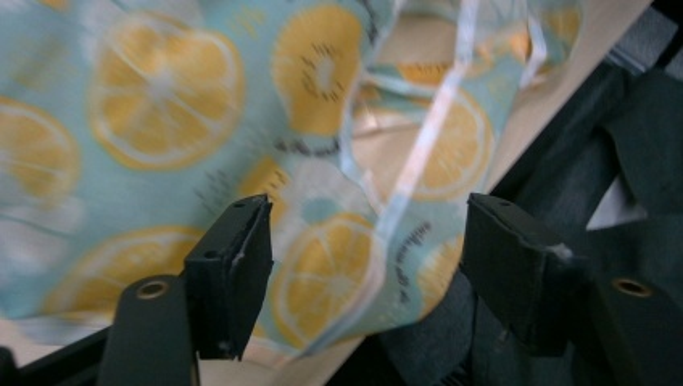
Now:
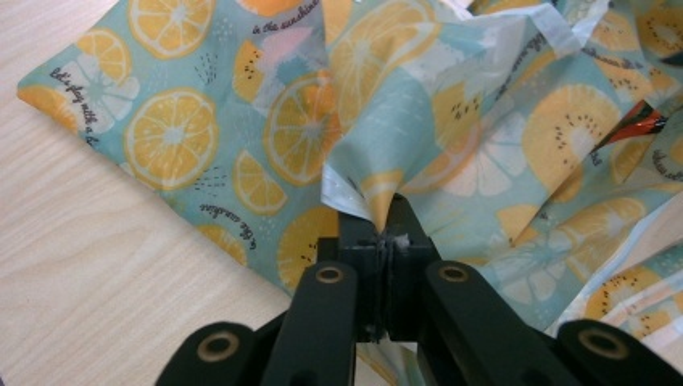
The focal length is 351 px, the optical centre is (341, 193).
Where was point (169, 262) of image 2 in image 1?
out of view
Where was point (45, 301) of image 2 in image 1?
out of view
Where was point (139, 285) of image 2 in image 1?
out of view
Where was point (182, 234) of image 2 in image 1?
out of view
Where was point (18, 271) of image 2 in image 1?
out of view
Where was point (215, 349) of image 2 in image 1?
on the gripper
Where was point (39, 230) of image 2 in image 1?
out of view
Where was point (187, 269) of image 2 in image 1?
out of view
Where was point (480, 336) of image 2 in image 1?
on the gripper
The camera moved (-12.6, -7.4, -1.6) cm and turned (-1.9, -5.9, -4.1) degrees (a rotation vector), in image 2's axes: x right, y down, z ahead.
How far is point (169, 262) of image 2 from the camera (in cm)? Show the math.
In image 1: out of view, so can't triangulate
Estimated depth ≈ 17.7 cm
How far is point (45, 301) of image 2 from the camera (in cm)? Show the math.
In image 1: out of view, so can't triangulate
Estimated depth ≈ 16.9 cm
